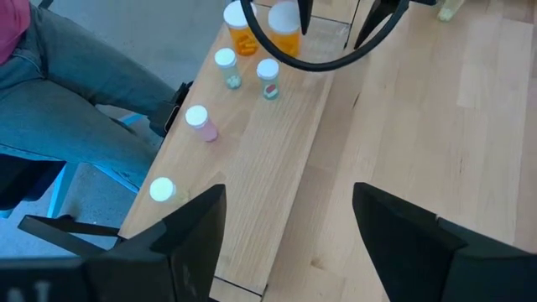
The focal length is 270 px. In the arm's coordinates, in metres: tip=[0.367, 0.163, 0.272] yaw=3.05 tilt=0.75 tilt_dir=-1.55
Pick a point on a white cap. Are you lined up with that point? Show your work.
White cap: at (267, 67)
Where the gripper would land, going straight down: (297, 240)
Gap right in the image: about -0.030 m
Gap up in the image: about 0.196 m
Image right, in the arm's axes = (cos(yaw), sin(yaw)) = (cos(3.05), sin(3.05)) = (-0.996, 0.091)
Image up, in the arm's axes = (-sin(yaw), cos(yaw)) = (-0.091, -0.996)
Move = gap right * image right + gap up * image up = -0.030 * (-0.996, 0.091) + 0.196 * (-0.091, -0.996) = (0.012, -0.198) m
Target = tip + move = (0.367, 0.163) + (0.012, -0.198) = (0.379, -0.035) m
Distance to move = sqrt(0.012^2 + (-0.198)^2) = 0.198 m
Lined up (within 0.02 m)? 0.198 >= 0.02, so no
